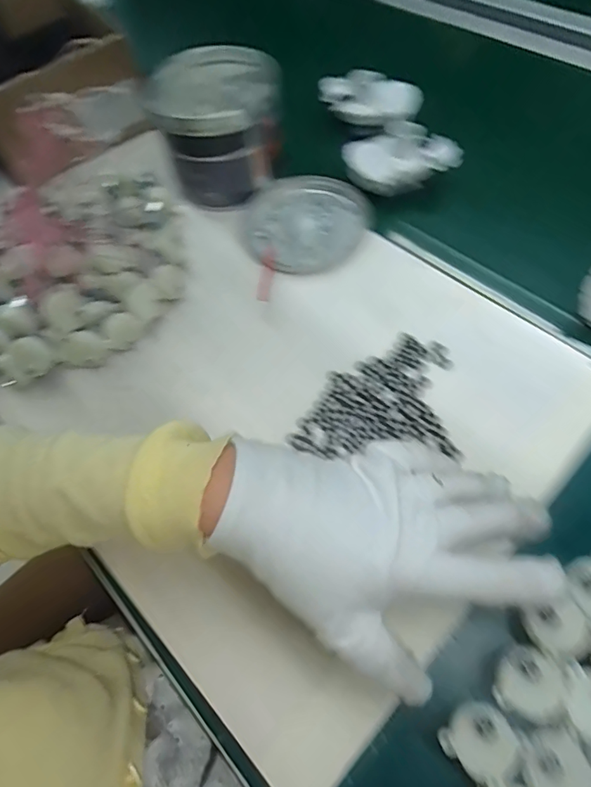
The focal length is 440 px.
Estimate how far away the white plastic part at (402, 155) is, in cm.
47.9
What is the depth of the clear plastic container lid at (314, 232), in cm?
47.1
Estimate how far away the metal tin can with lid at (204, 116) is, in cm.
48.4
